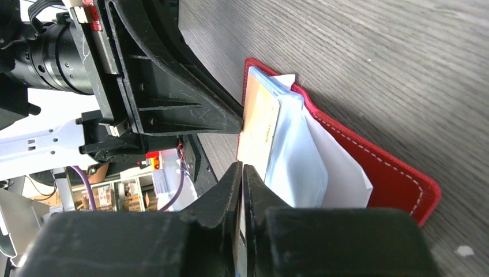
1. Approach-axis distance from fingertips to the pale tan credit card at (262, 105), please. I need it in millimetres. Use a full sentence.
The gripper's remaining advance to be level with the pale tan credit card at (262, 105) is 42 mm.
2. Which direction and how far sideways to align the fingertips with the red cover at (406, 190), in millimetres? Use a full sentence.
Measured left/right from the fingertips, the red cover at (406, 190) sits 64 mm to the right.
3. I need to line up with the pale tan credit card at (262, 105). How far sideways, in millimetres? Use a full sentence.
Seen from the wrist camera, the pale tan credit card at (262, 105) is offset from the fingertips by 14 mm to the right.
